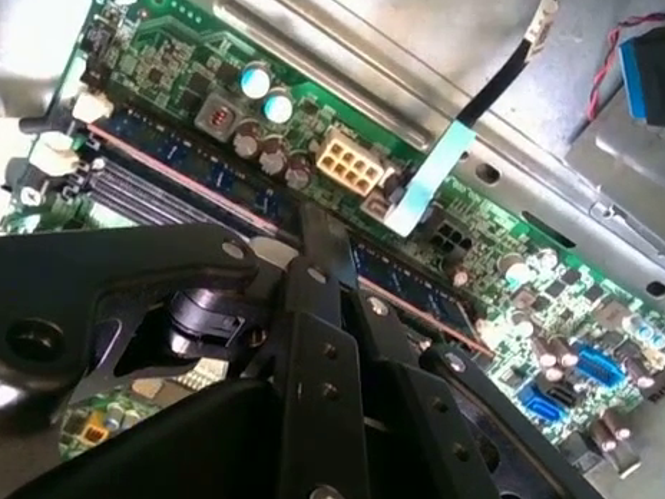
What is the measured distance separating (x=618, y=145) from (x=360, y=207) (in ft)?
0.26

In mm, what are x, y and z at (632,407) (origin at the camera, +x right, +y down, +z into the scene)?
(120, 64, 235)

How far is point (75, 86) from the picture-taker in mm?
149

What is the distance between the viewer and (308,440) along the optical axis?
7.1 cm

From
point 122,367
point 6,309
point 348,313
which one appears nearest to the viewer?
point 6,309

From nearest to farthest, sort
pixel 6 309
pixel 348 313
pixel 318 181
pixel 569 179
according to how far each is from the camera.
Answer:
pixel 6 309
pixel 348 313
pixel 318 181
pixel 569 179

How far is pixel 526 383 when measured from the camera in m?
0.23

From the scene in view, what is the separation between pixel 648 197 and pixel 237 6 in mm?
124

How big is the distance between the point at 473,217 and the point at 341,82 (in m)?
0.06

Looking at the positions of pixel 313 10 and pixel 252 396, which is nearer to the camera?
pixel 252 396

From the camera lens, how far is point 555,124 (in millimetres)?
194

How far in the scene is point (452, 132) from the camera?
0.532ft

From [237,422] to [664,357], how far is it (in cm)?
19.8

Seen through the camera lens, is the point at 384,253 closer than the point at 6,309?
No

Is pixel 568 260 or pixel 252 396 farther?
pixel 568 260

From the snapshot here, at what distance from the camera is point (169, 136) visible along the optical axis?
0.522ft

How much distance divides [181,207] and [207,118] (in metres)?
0.03

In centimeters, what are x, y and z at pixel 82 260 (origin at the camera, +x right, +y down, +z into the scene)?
(-3.8, 0.2, 8.4)

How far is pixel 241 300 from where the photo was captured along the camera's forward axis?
0.11 meters

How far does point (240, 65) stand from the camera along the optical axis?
0.16 metres

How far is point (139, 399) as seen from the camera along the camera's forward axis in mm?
218

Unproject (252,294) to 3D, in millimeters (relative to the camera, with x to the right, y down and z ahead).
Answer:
(-16, 9, 114)

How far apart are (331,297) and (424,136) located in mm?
87
